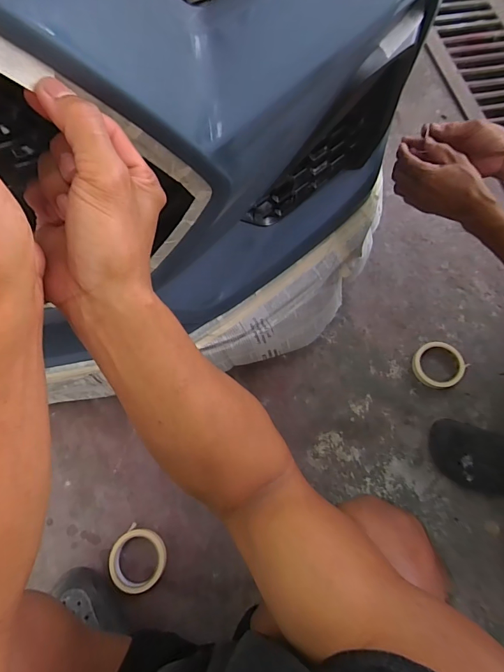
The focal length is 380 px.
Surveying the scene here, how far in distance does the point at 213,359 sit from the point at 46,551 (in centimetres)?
47.2

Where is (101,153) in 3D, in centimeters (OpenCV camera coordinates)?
(-8.0, -9.7, 20.1)

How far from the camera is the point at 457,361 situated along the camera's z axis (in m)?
0.78

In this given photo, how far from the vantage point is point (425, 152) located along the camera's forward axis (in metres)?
0.61

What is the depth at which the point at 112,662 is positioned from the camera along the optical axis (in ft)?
1.35

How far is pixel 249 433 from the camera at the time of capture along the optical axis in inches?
12.18

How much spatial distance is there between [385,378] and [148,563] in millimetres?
572

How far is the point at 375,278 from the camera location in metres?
0.86

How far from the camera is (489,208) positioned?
55.0 cm

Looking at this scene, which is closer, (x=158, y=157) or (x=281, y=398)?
(x=158, y=157)

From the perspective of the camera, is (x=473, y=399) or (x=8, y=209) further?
(x=473, y=399)

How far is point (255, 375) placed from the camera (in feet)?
2.60

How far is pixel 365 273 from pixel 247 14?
62.8 centimetres

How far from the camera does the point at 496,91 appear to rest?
1045 millimetres

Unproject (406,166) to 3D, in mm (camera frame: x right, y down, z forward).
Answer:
(241, -264, 587)

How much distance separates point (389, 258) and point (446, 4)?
90.4cm

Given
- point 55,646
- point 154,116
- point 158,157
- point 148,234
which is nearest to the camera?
point 148,234

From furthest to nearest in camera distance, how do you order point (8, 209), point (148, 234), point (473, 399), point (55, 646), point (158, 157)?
point (473, 399) > point (55, 646) > point (158, 157) > point (148, 234) > point (8, 209)

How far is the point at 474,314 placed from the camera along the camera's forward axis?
848mm

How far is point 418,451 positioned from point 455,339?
259mm

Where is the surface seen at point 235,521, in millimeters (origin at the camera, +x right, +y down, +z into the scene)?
(-14, 158, 320)

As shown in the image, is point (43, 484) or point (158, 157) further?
point (158, 157)

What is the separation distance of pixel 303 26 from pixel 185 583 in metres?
0.80
